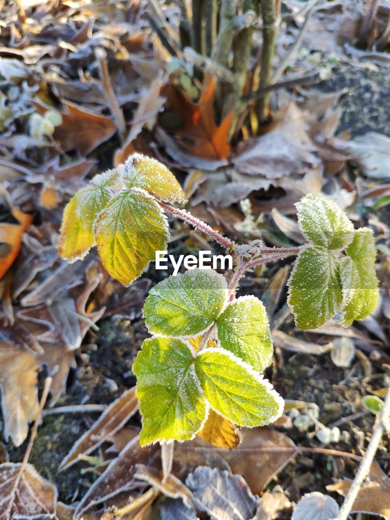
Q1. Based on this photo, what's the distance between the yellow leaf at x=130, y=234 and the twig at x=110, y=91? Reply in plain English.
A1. I get 192 mm.

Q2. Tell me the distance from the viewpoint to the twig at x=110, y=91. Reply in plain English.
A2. Roughly 371 mm from the viewpoint.

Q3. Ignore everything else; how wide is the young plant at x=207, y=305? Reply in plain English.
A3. roughly 129 mm

